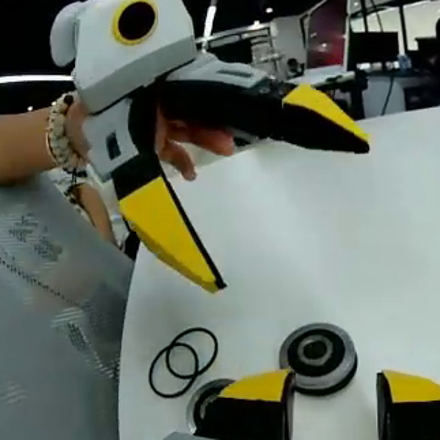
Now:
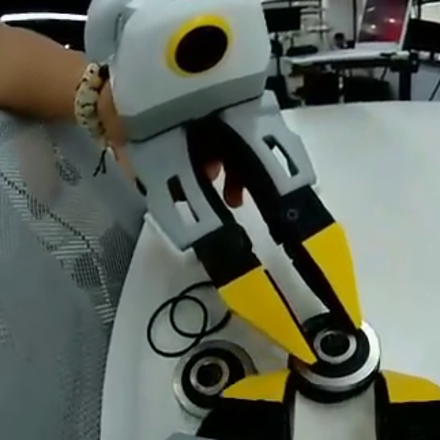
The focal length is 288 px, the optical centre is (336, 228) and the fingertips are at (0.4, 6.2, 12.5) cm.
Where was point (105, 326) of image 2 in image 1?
[111, 381]
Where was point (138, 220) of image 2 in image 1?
[123, 279]
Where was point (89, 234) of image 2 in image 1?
[80, 299]
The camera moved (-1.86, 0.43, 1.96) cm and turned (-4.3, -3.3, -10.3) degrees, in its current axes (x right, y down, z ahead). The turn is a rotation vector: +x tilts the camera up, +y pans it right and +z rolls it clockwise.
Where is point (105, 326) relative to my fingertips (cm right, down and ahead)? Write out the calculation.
In image 1: (111, 381)
Lens distortion: too large to triangulate
Depth by eye ~ 15.5 cm
Right of the camera ~ -17.2 cm
Down from the camera ~ 7.3 cm
From the fingertips = (right, down, depth) - fingertips = (-17.2, 7.3, 15.5) - (0.4, 6.2, 12.5) = (-17.6, 1.1, 3.0) cm
Is that point where the fingertips would close? no
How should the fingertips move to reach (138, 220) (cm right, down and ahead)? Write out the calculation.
In image 1: (123, 279)
Lens distortion: too large to triangulate
Depth by eye ~ 24.5 cm
Right of the camera ~ -20.3 cm
Down from the camera ~ -0.9 cm
From the fingertips = (right, down, depth) - fingertips = (-20.3, -0.9, 24.5) - (0.4, 6.2, 12.5) = (-20.7, -7.1, 12.0) cm
Is that point where the fingertips would close? no
